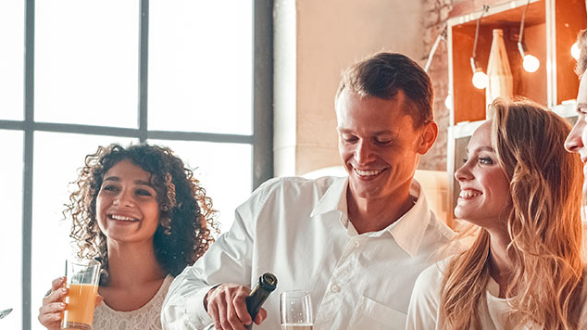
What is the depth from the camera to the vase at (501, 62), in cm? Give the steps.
Edge pixels: (499, 29), (499, 99)
Real size across the view ≈ 32.0 cm
Size in the image = 99 - 29 = 70 px
Focal length ≈ 990 px
Depth = focal length × real size / size in the image = 990 × 32.0 / 70 = 452.6 cm
